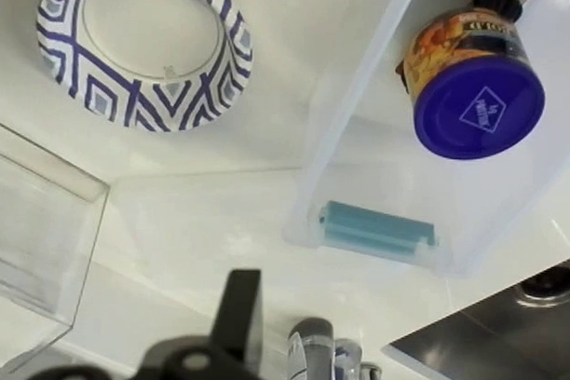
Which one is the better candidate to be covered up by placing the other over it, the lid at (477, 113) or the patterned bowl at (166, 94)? the lid
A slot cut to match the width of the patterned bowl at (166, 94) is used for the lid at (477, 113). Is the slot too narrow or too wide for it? too wide
